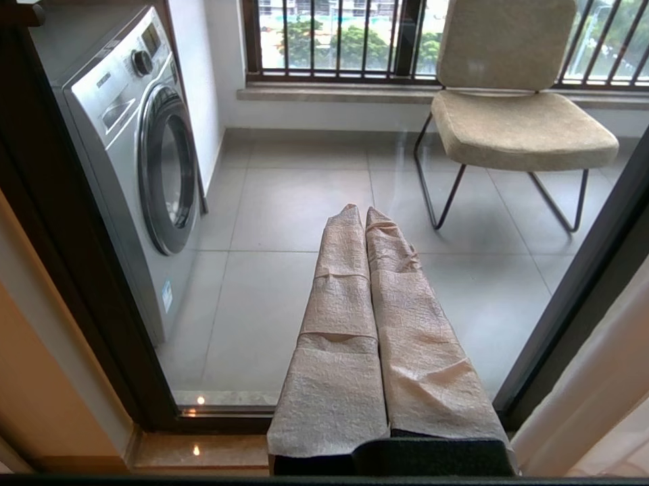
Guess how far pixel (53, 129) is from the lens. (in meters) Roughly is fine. I'd say 0.56 m.
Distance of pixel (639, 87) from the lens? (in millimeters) Pixel (639, 87) sits about 2027 mm away.
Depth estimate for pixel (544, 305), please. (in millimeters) I'd estimate 1438 mm.
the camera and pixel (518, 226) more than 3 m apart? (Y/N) N
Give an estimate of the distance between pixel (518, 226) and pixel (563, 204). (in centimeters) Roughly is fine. ~25 cm
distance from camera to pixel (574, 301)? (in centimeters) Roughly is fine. The camera is 80 cm from pixel (574, 301).
